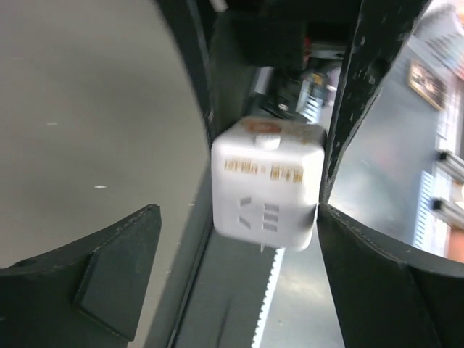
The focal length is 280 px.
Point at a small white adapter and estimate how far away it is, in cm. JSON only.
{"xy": [268, 159], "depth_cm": 13.4}
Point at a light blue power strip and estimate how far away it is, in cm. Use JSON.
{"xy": [425, 193], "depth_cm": 65.8}
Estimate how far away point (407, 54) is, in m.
0.68
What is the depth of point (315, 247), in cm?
48.8
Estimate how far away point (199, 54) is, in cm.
12.9
